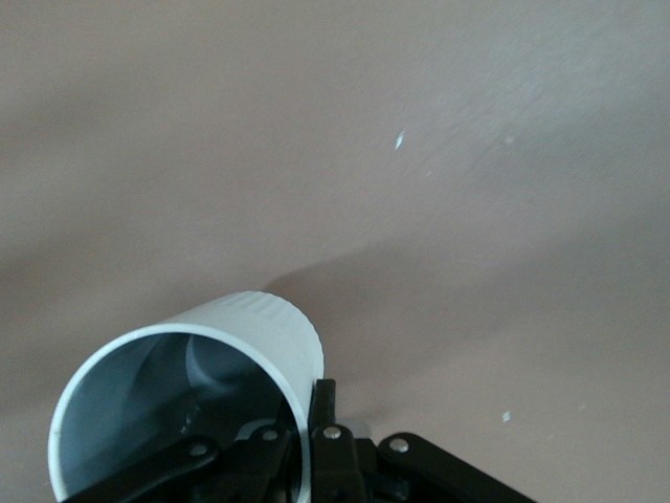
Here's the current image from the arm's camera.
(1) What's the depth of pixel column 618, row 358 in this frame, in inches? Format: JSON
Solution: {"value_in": 9.8}
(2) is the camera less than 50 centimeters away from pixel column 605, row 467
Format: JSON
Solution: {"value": true}
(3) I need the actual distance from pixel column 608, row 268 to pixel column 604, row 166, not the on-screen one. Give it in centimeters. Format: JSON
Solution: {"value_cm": 6.1}
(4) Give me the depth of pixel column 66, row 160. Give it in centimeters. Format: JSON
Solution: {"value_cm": 25.5}
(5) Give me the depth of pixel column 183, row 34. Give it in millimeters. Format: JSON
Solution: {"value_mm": 241}
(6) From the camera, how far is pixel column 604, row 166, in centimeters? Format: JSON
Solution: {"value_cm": 23.5}
